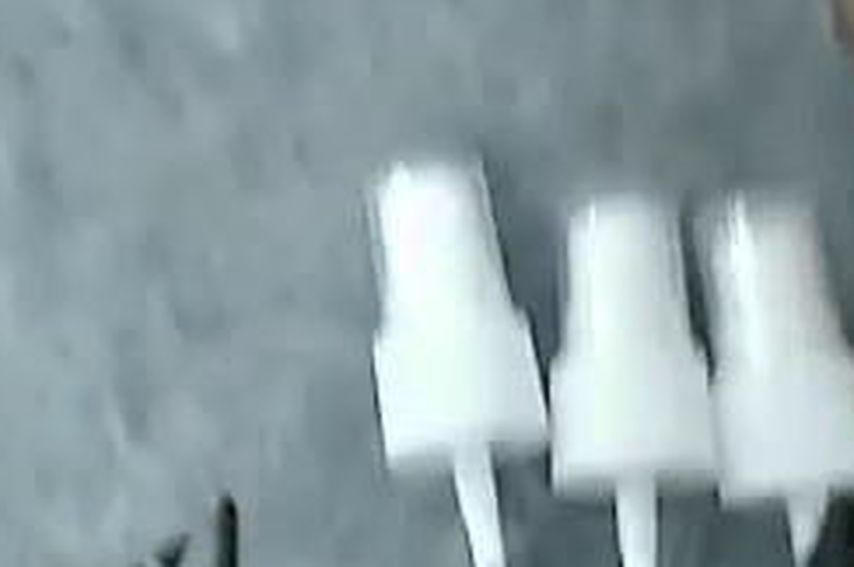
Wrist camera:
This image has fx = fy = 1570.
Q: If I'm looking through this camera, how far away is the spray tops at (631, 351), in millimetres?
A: 196 mm, roughly.
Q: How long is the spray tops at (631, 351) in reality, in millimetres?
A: close to 39 mm
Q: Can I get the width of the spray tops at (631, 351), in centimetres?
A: About 1.8 cm.
